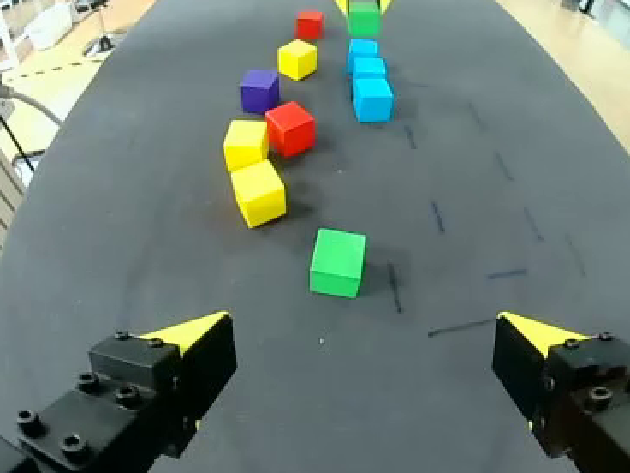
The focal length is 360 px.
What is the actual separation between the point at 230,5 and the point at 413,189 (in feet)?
1.475

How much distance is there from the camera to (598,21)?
2.618 meters

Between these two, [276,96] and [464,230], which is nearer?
[464,230]

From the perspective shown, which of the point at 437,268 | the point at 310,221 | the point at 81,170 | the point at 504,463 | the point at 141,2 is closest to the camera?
the point at 504,463

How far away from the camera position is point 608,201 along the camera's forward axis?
27.3 cm

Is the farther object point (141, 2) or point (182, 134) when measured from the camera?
point (141, 2)

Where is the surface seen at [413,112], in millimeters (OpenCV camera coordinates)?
(96, -124, 336)

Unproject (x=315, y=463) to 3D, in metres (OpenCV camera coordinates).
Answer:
(-0.005, 0.128, 0.175)

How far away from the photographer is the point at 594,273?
231 mm

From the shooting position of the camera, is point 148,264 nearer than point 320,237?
No

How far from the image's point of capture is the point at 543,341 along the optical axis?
0.076m

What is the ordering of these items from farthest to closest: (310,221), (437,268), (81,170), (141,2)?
(141,2) > (81,170) > (310,221) > (437,268)

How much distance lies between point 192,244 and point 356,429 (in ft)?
0.540

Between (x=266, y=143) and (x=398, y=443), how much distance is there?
22.9 cm

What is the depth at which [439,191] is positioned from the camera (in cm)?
28.0

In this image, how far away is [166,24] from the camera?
0.458 m

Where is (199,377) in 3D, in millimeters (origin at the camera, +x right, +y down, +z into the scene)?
(-33, 39, 91)

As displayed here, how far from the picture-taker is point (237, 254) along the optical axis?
249mm

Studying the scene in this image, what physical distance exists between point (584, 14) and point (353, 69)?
4.394 meters

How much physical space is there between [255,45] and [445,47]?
0.257m

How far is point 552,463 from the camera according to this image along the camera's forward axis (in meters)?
0.159

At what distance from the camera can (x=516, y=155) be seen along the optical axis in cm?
30.5

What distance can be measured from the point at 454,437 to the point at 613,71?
317.8 centimetres
